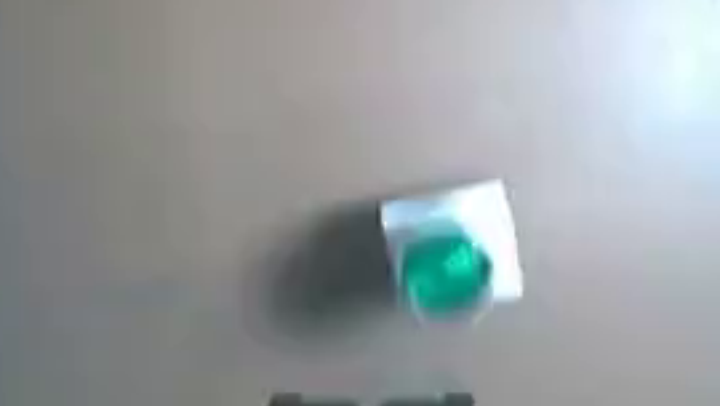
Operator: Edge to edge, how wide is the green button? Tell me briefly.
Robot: Roughly 2.3 centimetres.
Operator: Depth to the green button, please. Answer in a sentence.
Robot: It's about 26.5 centimetres away.
